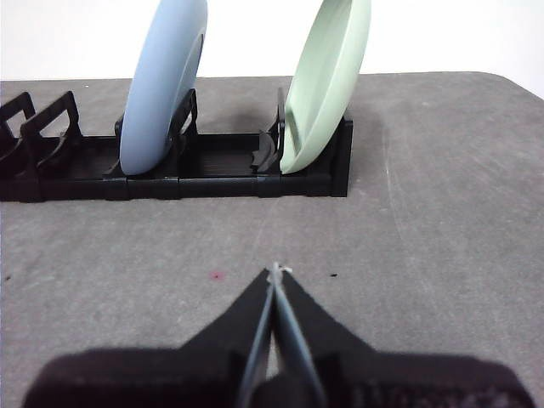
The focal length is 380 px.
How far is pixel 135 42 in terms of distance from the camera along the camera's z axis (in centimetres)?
68.7

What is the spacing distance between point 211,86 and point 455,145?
418 millimetres

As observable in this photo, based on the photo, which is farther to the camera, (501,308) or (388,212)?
(388,212)

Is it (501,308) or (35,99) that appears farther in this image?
(35,99)

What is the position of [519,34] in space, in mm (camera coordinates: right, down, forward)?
(434, -304, 690)

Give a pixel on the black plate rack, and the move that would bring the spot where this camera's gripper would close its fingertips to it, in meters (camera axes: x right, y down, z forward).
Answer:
(213, 174), offset (-0.071, -0.060, 0.291)

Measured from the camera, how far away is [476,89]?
64.0 centimetres

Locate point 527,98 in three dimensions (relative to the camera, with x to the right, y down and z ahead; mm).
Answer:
(390, -164, 603)

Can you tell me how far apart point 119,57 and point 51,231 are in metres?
0.471

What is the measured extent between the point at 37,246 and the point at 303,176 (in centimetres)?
24.0

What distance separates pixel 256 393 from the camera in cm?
9.4

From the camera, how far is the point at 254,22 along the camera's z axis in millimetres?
674

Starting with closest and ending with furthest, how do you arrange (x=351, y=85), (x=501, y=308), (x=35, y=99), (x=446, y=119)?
1. (x=501, y=308)
2. (x=351, y=85)
3. (x=446, y=119)
4. (x=35, y=99)

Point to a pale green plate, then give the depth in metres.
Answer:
[327, 85], 0.299 metres

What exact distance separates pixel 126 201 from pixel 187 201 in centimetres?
6.1

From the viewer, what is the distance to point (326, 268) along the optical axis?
299mm

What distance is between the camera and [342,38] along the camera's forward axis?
0.934 ft

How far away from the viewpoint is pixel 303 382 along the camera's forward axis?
0.081 m

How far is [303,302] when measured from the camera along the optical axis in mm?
102

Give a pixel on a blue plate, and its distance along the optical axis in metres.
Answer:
[162, 85], 0.301 metres
